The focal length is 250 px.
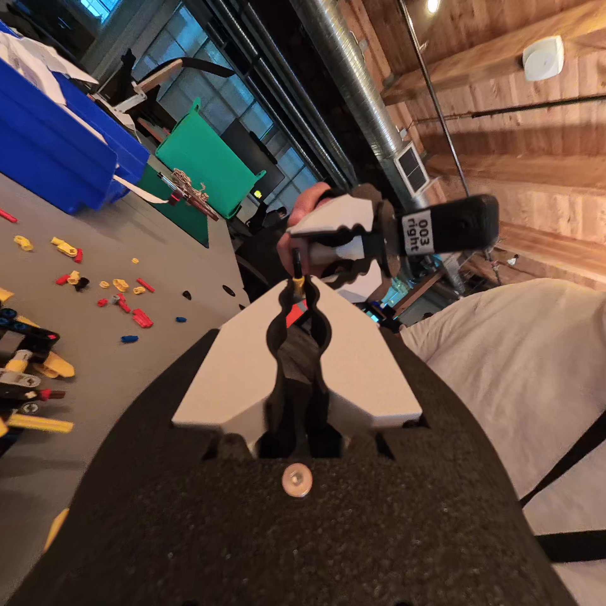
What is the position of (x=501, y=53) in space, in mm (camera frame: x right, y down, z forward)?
(1654, -2077, 2117)

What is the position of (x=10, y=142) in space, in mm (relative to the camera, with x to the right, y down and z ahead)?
(-309, -170, 268)

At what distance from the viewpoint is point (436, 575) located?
0.04 metres

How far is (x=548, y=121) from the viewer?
97.14 inches

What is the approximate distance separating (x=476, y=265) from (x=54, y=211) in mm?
5859

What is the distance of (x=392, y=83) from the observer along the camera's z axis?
11.611 feet

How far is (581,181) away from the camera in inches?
92.54

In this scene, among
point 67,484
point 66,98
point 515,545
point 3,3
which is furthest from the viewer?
point 3,3

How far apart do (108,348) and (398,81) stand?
4.57 metres

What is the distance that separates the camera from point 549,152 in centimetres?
269.1

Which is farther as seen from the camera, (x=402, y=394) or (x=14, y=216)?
(x=14, y=216)

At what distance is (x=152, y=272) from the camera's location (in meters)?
0.37

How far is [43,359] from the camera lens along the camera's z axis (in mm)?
161

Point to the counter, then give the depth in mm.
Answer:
(170,259), 447 mm

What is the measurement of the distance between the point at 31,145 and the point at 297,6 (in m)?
3.75

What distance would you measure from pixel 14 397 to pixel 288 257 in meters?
0.20

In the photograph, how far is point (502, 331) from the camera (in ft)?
1.01

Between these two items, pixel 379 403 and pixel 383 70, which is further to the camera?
pixel 383 70
